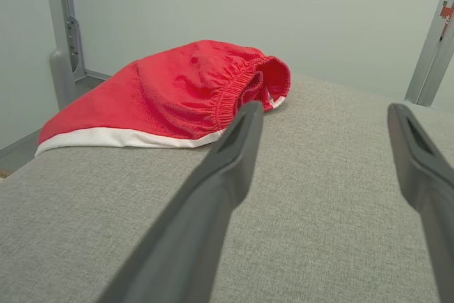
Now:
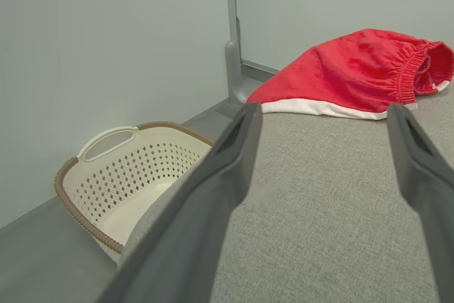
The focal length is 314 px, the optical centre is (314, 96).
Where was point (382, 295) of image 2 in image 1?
out of view
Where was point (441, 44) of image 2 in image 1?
[273, 58]
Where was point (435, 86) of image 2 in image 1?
[272, 102]
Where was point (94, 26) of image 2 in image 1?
out of view
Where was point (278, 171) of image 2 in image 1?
[39, 231]
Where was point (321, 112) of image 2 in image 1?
[125, 143]
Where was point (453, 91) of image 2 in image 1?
[291, 106]
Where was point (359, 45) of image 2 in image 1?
[191, 59]
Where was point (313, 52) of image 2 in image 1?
[133, 67]
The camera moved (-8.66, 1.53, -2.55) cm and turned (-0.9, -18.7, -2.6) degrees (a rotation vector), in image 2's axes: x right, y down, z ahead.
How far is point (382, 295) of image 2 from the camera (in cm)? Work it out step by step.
Match in image 1: out of view, so can't triangulate
Depth by eye ≈ 20.7 cm
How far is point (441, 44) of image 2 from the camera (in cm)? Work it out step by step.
Match in image 1: (273, 58)
Lens distortion: small
Corrected for the turn = (273, 58) rotated by (0.9, 18.7, 2.6) degrees = (378, 53)
Shift in x = 378 - 441 = -63 px
Pixels from centre = 378 - 314 = 64 px
Depth = (focal length * move right - pixels from centre * move ahead) / shift = (314 * (-8.66) - 64 * (-2.55)) / (-63) = (-2719.24 - (-163.2)) / (-63) = -2556.04 / (-63) = 40.6 cm
